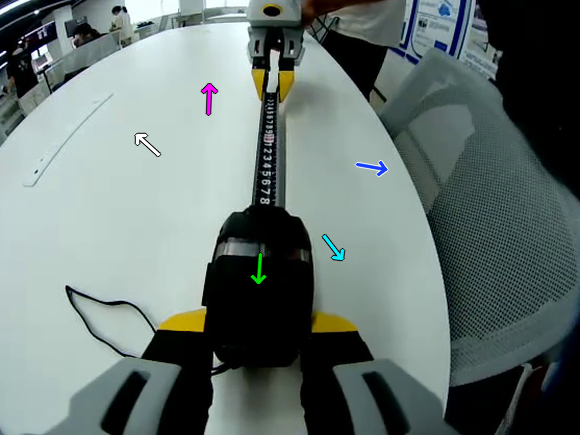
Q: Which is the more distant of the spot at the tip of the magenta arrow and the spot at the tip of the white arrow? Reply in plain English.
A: The spot at the tip of the magenta arrow is the more distant one.
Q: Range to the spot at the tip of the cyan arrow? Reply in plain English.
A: It's 7.2 inches away.
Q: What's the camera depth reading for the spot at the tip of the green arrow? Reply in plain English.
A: Roughly 3.3 inches from the viewpoint.
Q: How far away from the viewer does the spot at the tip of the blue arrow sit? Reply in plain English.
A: About 10.4 inches from the camera.
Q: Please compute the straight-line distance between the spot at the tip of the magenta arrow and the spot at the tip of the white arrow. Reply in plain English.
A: 7.2 inches
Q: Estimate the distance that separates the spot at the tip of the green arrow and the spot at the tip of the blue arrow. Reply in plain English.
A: ~9.6 inches
